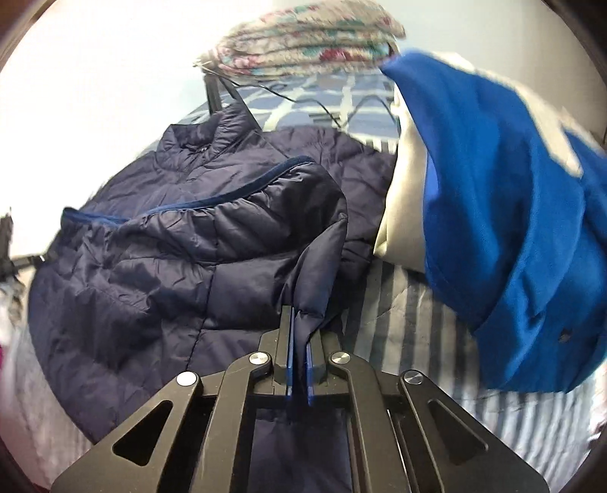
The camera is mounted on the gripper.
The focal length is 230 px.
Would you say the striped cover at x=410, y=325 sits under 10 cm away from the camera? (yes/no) no
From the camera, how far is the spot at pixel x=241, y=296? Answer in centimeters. approx. 15.1 cm
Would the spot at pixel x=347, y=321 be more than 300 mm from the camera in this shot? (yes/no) no
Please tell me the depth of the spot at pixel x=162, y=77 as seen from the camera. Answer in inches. approx. 21.2 in
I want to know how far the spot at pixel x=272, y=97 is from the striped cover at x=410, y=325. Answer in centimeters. approx. 66.3 cm
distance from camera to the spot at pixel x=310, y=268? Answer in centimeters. approx. 11.4 cm
